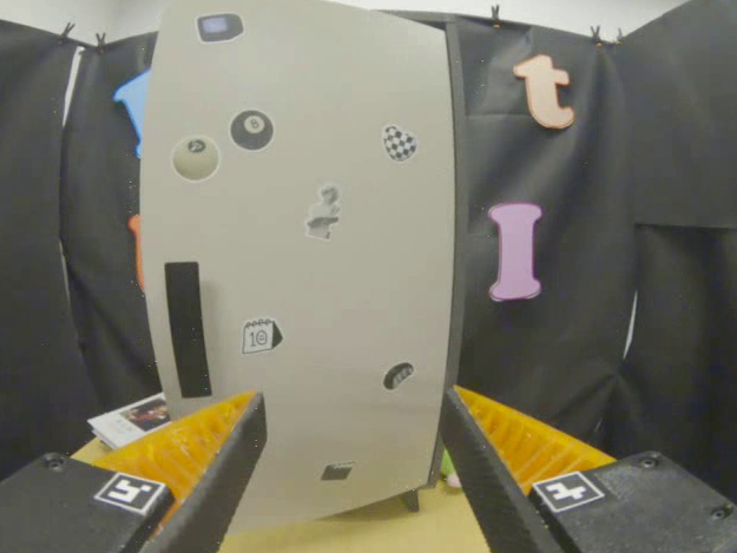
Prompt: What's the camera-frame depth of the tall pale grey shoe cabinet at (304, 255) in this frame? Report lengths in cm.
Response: 38.9 cm

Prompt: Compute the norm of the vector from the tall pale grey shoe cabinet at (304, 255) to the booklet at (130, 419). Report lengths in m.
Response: 0.716 m

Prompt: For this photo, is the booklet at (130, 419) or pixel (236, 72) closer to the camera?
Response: pixel (236, 72)

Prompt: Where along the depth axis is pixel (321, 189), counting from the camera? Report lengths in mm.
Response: 384 mm

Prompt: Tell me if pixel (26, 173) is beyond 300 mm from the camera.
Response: yes

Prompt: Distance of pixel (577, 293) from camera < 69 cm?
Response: no

